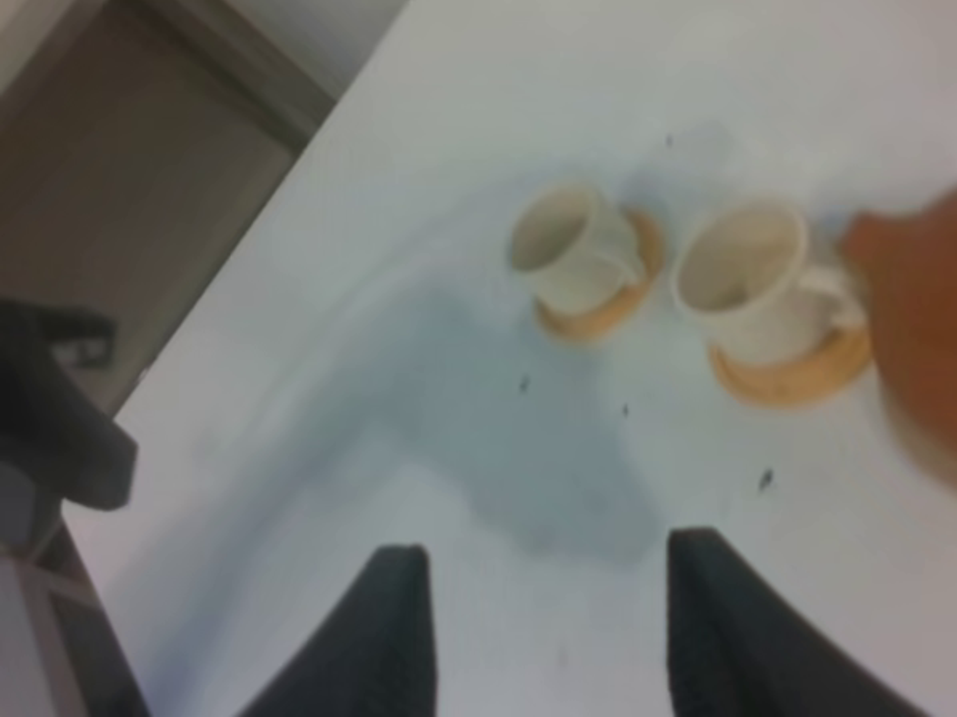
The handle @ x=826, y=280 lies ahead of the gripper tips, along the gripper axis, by 8.4 inches.
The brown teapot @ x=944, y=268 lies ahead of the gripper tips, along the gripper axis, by 6.0 inches.
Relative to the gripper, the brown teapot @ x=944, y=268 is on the right.
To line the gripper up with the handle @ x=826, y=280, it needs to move 4.3 inches to the right.
